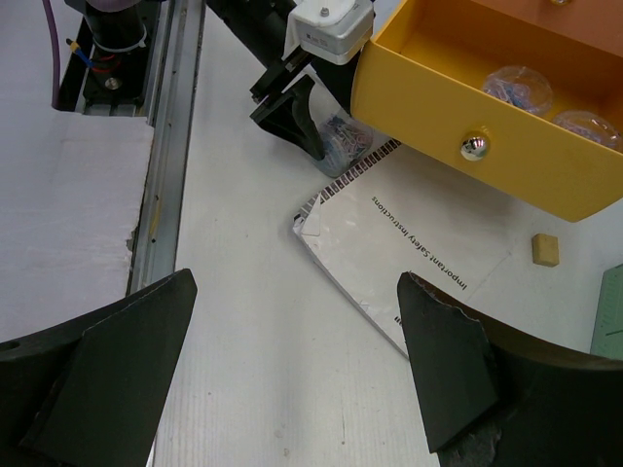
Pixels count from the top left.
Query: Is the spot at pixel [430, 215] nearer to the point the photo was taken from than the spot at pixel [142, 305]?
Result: Nope
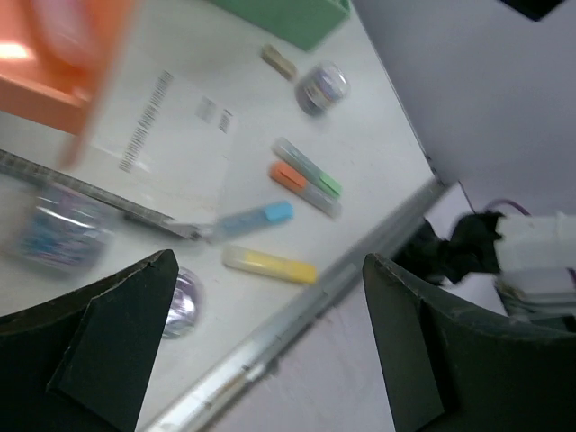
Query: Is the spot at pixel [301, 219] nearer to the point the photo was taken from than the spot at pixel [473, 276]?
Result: Yep
